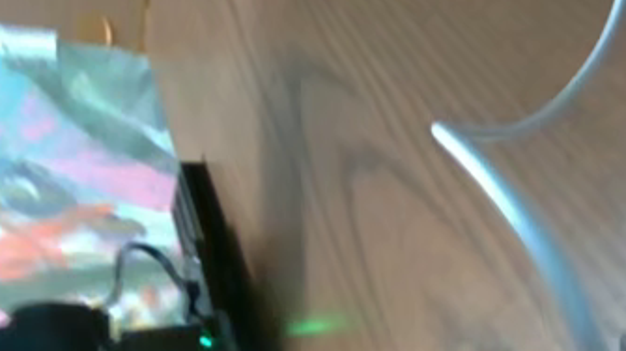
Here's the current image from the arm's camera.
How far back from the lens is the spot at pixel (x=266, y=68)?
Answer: 42.3 centimeters.
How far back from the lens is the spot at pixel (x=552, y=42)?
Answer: 18.5 centimeters.
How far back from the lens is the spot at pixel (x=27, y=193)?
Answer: 97.4 centimeters.
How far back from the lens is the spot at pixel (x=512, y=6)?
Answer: 20.2 centimeters.
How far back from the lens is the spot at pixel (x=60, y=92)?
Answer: 93.3 centimeters.
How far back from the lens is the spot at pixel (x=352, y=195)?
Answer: 30.6 centimeters.
